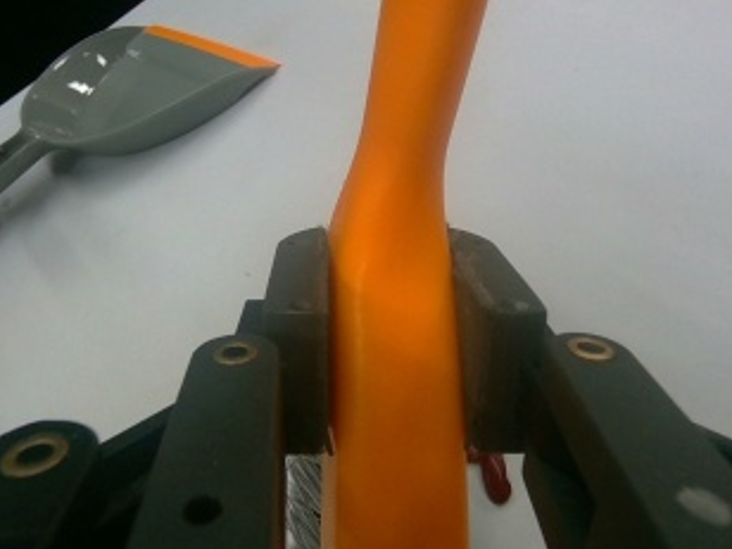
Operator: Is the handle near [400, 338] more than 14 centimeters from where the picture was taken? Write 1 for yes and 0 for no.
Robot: 0
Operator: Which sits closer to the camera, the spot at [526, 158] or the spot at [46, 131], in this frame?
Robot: The spot at [526, 158].
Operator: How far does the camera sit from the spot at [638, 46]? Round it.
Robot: Around 28 centimeters.
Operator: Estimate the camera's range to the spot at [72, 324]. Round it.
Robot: Around 28 centimeters.
